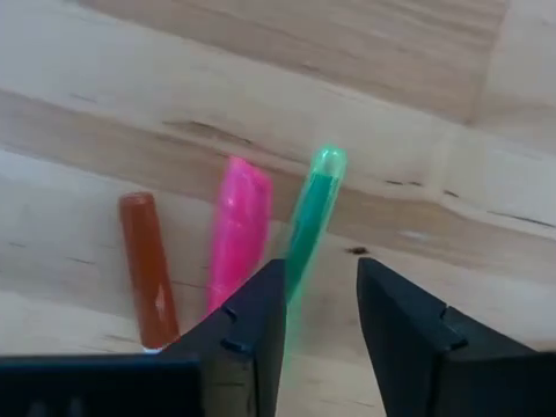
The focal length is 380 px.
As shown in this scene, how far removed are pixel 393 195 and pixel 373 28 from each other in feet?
0.162

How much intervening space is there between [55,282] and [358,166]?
9.9cm

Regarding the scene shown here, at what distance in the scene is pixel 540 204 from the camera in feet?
0.398

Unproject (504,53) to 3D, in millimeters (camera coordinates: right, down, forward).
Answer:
(68, -47, 109)

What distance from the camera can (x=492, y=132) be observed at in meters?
0.114

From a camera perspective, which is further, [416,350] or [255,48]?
[255,48]

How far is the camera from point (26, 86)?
0.102 metres

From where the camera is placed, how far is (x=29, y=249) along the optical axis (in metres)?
0.112

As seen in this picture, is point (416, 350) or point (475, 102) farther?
point (475, 102)

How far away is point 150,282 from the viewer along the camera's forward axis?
113 mm

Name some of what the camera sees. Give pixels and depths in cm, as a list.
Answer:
- pink marker (236,232): 11.2 cm
- red marker (148,272): 11.3 cm
- green marker (309,227): 11.5 cm

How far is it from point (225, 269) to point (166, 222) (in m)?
0.023

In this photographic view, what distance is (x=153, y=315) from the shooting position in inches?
4.53

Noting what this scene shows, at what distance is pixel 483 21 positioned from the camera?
107mm

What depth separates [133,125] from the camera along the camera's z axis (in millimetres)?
107

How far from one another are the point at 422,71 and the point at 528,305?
0.091 meters

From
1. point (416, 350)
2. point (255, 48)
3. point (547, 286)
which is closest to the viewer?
point (416, 350)

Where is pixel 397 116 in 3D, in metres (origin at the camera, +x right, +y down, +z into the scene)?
(0.036, -0.028, 0.111)
